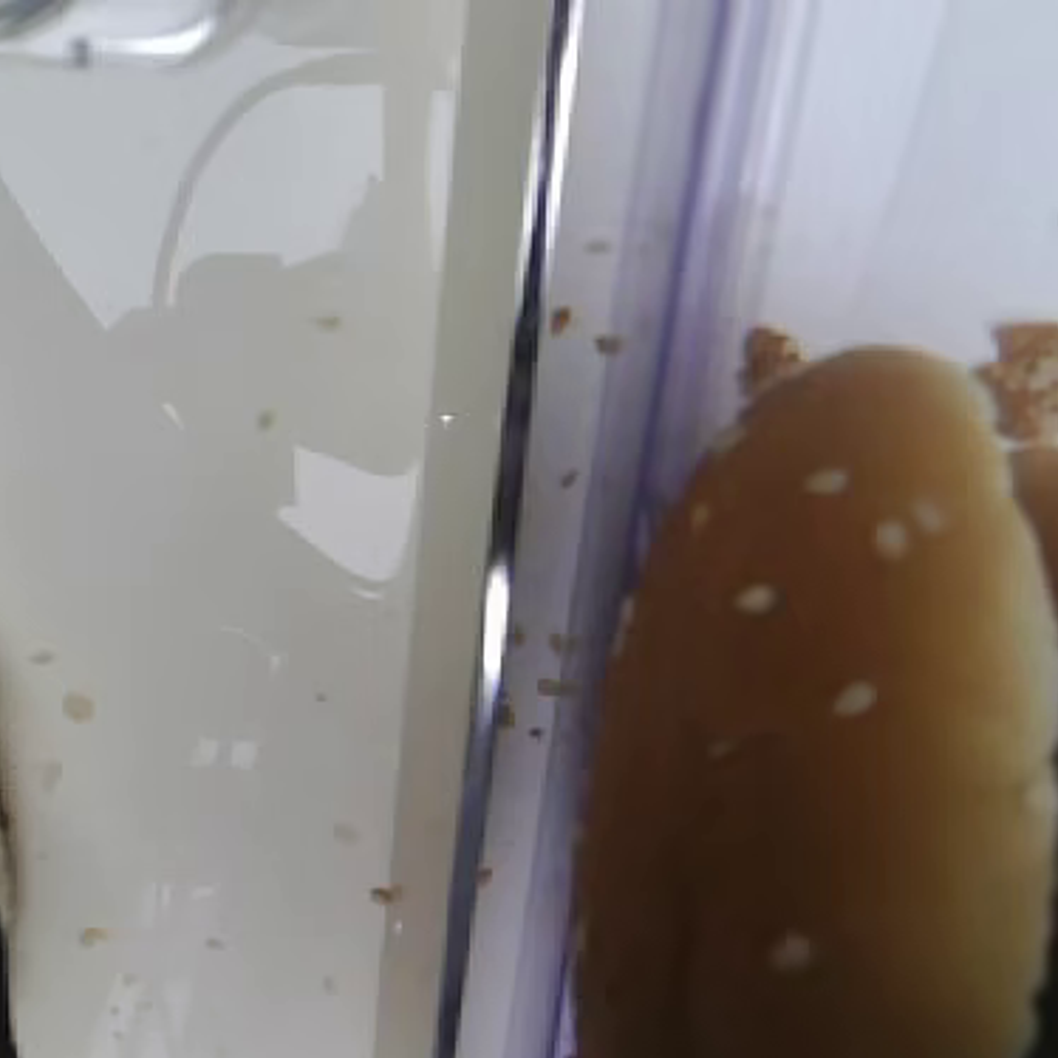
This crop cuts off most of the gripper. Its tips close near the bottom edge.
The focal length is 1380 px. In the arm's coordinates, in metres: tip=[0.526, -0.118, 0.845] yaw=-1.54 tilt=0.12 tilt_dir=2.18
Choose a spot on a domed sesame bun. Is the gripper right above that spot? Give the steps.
Domed sesame bun: pixel (816, 855)
Spot straight below the gripper: (479, 665)
Error right in the picture ≈ 0.026 m
Error up in the picture ≈ 0.031 m, ignoring height (the point only appears below the landing spot because of the viewpoint)
Picture right, in the arm's axes = (cos(yaw), sin(yaw)) = (cos(-1.54), sin(-1.54)) = (0.031, -1.000)
Picture up, in the arm's axes = (-sin(yaw), cos(yaw)) = (1.000, 0.031)
Move = error right * picture right + error up * picture up = 0.026 * (0.031, -1.000) + 0.031 * (1.000, 0.031) = (0.032, -0.025) m
Goal = tip + move = (0.526, -0.118) + (0.032, -0.025) = (0.558, -0.143) m
Length of the move = sqrt(0.032^2 + (-0.025)^2) = 0.041 m
Lined up (within 0.02 m)? 0.041 >= 0.02, so no
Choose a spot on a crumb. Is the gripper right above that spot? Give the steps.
Crumb: pixel (1036, 374)
Spot straight below the gripper: (479, 665)
Error right in the picture ≈ 0.064 m
Error up in the picture ≈ 0.039 m
Picture right, in the arm's axes = (cos(yaw), sin(yaw)) = (cos(-1.54), sin(-1.54)) = (0.031, -1.000)
Picture up, in the arm's axes = (-sin(yaw), cos(yaw)) = (1.000, 0.031)
Move = error right * picture right + error up * picture up = 0.064 * (0.031, -1.000) + 0.039 * (1.000, 0.031) = (0.041, -0.063) m
Goal = tip + move = (0.526, -0.118) + (0.041, -0.063) = (0.567, -0.181) m
Length of the move = sqrt(0.041^2 + (-0.063)^2) = 0.075 m
Lined up (within 0.02 m)? 0.075 >= 0.02, so no
